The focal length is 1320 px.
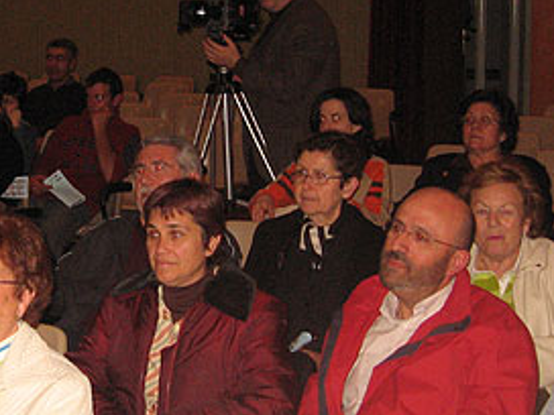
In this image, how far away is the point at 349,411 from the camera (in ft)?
10.3

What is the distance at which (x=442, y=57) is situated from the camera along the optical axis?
1197cm

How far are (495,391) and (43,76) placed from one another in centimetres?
1014

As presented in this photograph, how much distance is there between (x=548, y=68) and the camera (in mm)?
12071

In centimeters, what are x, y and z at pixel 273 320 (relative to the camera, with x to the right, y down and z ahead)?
(-1, 27, 320)

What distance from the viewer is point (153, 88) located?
36.6ft

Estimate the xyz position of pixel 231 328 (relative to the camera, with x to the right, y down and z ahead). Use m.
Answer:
(-0.11, 0.29, 3.18)

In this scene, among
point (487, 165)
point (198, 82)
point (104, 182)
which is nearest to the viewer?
point (487, 165)

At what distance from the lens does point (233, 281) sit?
127 inches

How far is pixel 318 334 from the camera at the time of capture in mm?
3872

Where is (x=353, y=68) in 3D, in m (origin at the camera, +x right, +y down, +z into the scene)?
(0.67, -1.23, 11.71)

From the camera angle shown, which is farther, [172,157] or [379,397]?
[172,157]

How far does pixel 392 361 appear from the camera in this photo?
3042 mm

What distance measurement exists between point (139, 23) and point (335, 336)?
943cm

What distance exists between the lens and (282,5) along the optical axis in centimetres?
522

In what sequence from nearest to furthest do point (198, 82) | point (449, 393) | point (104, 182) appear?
point (449, 393), point (104, 182), point (198, 82)

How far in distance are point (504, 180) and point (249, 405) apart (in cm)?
109

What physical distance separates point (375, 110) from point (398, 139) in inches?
21.8

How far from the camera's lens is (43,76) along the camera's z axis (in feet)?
41.2

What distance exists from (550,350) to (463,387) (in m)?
0.69

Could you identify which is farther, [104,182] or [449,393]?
[104,182]

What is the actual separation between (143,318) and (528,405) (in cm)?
94

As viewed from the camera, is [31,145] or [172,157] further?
[31,145]
